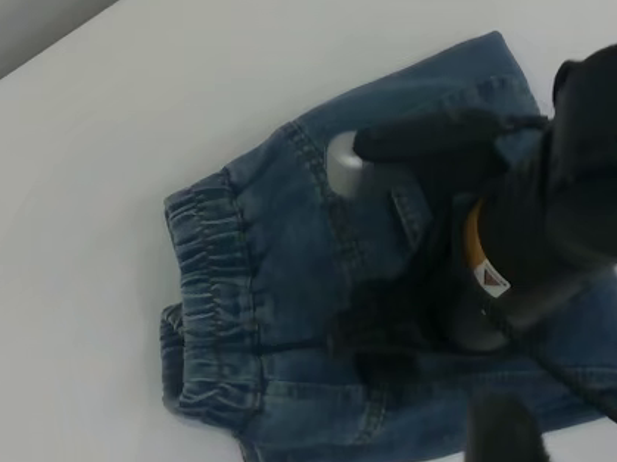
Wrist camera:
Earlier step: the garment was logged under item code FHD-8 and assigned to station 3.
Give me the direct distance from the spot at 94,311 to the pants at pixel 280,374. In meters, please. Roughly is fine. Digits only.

0.12

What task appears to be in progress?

The gripper appears to be handling or folding a garment.

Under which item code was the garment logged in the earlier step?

The garment was logged under item code FHD-8.

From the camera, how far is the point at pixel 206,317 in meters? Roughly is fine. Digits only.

0.47

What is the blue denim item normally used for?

It is normally worn as clothing.

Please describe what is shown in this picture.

A dark gripper with a cable is positioned over a folded blue denim garment with a gathered, elasticated edge, which lies on a plain white surface.

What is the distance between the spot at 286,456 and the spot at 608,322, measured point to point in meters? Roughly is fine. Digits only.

0.18

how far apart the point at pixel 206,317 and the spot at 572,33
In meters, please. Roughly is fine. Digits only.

0.27

